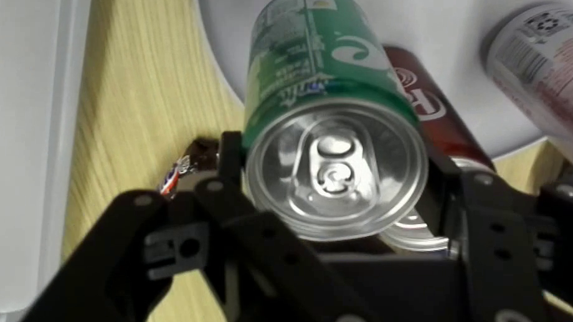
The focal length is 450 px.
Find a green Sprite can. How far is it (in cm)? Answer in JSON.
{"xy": [327, 42], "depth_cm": 15.8}
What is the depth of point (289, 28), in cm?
17.3
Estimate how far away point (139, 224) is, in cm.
10.5
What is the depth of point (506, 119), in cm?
29.2
